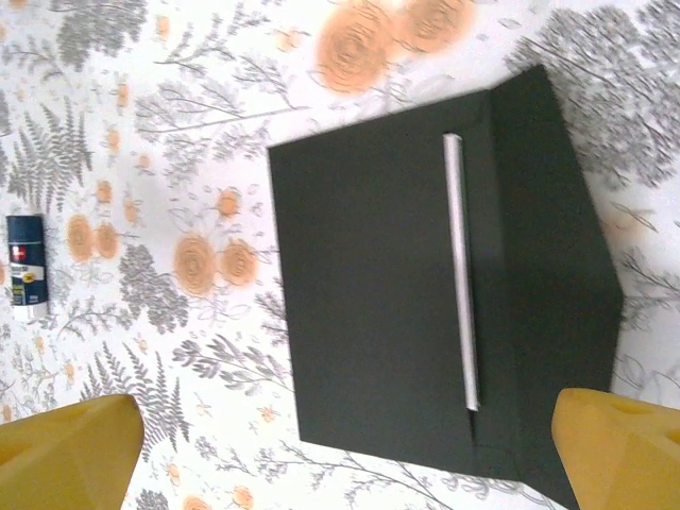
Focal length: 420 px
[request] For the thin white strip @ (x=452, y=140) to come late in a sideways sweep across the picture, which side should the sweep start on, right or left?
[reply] left
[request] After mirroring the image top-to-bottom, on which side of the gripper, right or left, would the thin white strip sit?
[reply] right
